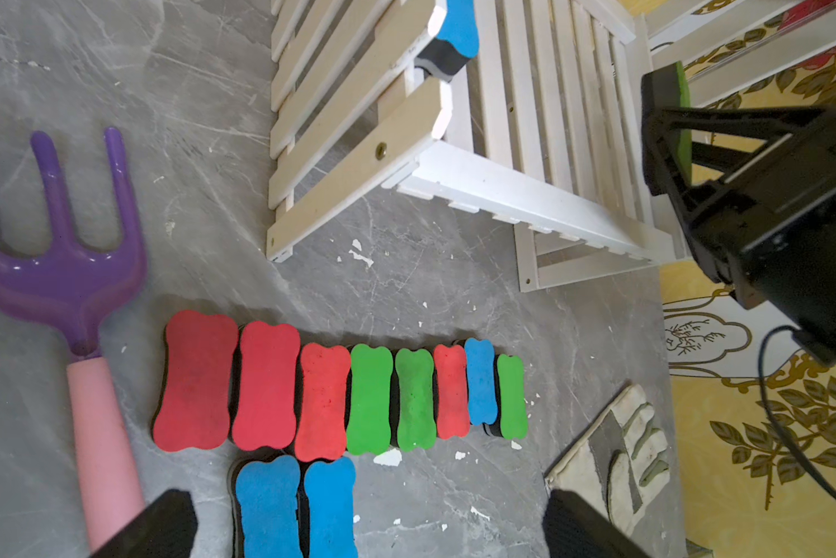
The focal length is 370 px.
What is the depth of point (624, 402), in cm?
48.8
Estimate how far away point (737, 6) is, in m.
0.279
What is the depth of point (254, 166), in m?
0.268
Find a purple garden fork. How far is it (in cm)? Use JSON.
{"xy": [68, 287], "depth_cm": 19.2}
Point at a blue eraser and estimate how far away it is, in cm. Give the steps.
Pixel: (329, 478)
Endpoints: (309, 525), (353, 525)
Apparent span = 353 - 309 = 44 px
True span ~ 3.0 cm
Depth = focal length * true span / apparent span = 370 * 3.0 / 44 = 25.2 cm
